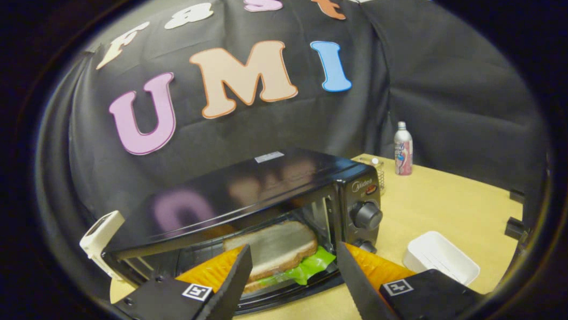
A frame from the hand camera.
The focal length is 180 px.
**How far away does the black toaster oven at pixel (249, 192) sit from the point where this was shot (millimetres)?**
169mm

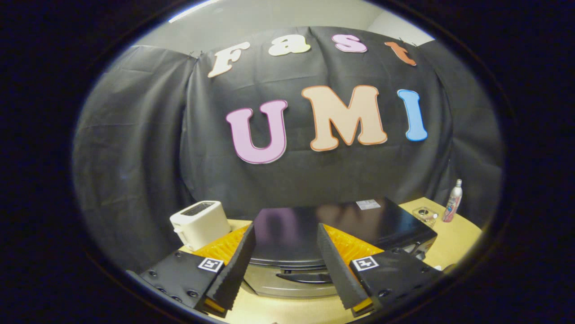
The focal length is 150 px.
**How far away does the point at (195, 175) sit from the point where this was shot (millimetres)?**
724mm

